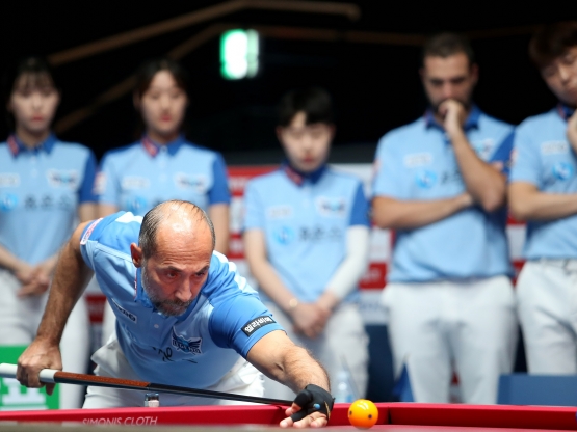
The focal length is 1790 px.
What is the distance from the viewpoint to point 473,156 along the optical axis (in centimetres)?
765

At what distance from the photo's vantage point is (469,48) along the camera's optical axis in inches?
317

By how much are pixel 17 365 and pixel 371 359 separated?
3688mm

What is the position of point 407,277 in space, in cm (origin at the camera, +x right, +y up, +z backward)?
(52, -27, -784)

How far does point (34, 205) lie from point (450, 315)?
211cm

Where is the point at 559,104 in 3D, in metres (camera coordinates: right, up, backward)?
(1.18, 0.49, -7.79)

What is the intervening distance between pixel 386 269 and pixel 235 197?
0.90m

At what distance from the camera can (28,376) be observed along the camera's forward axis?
18.7 ft

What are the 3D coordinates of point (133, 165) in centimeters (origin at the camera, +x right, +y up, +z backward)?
(-73, 24, -841)

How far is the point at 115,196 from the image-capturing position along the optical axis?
8.40 metres

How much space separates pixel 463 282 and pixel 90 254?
2.52 metres

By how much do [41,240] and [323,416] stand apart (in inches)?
175

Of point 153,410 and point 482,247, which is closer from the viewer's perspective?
point 153,410

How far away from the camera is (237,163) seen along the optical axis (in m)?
9.71

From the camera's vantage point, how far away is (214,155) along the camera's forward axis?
8.53 m

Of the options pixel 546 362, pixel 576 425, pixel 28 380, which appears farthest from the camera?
pixel 546 362

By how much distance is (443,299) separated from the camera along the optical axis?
7721 millimetres

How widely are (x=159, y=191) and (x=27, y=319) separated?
85 cm

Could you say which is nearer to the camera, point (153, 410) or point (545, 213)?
point (153, 410)

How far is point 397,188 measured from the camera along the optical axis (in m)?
8.09

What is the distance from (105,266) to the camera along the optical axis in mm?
5588

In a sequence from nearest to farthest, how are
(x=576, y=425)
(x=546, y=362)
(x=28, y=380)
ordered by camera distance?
(x=576, y=425) → (x=28, y=380) → (x=546, y=362)

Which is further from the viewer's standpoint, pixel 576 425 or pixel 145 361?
pixel 145 361
